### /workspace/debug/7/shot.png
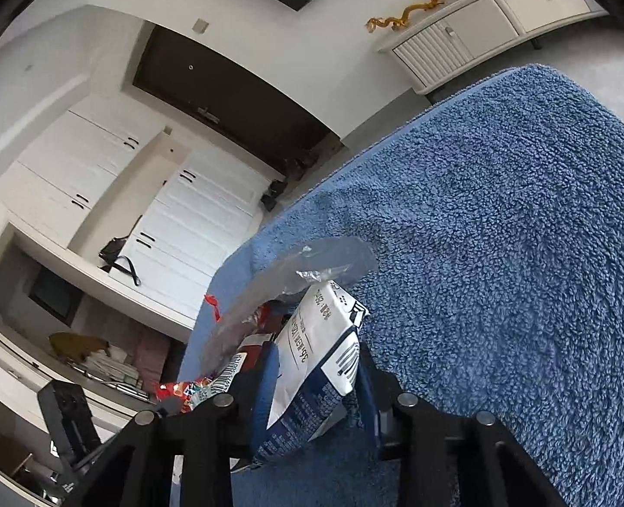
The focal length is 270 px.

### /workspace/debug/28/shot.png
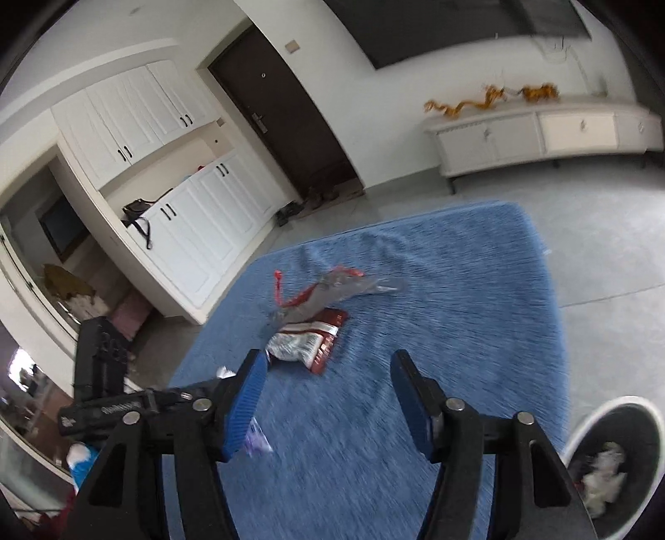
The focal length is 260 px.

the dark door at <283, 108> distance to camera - 193.4 cm.
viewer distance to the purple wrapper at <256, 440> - 22.4 cm.
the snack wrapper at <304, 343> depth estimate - 27.2 cm.
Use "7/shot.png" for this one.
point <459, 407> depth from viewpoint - 7.6 cm.
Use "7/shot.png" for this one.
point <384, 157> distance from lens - 21.2 cm.
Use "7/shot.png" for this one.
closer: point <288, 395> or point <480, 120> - Point <288, 395>.
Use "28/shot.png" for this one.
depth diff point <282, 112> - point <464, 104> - 101.4 cm.
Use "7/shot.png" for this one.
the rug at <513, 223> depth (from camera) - 9.5 cm.
